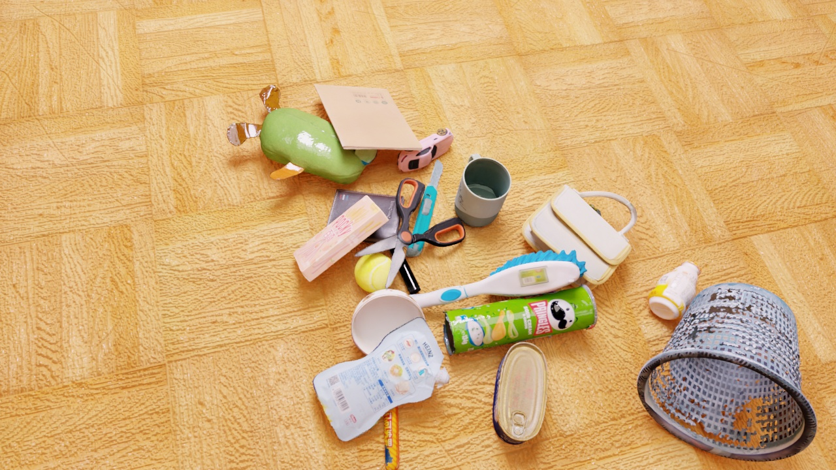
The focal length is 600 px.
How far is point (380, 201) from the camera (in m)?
1.014
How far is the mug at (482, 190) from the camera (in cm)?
103.5
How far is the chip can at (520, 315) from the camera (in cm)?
94.3
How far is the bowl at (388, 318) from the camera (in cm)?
92.2
